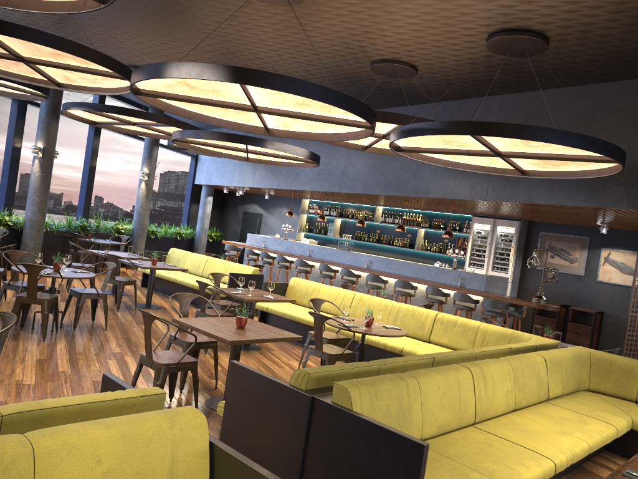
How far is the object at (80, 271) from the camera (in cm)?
746.8
